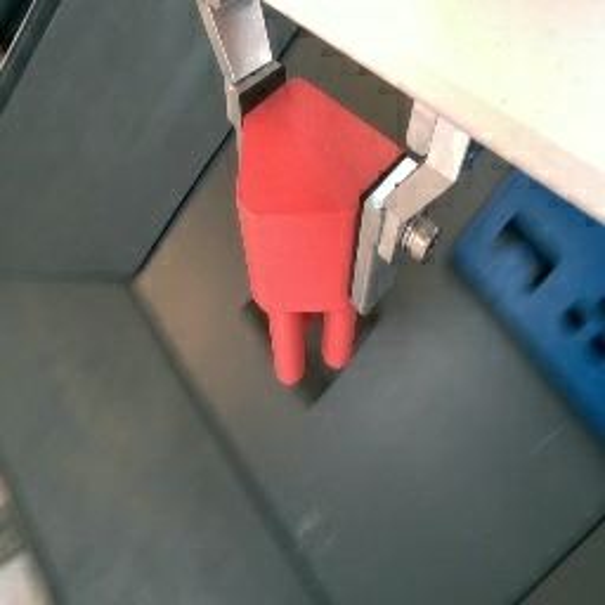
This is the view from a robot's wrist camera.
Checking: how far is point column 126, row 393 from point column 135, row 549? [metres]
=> It comes to 0.14 metres.
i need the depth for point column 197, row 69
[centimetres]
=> That's 45 centimetres.
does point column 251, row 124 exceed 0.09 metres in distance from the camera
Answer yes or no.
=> Yes.
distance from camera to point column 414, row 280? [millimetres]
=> Somewhere near 415 millimetres.
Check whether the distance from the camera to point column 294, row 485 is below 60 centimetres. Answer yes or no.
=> Yes.
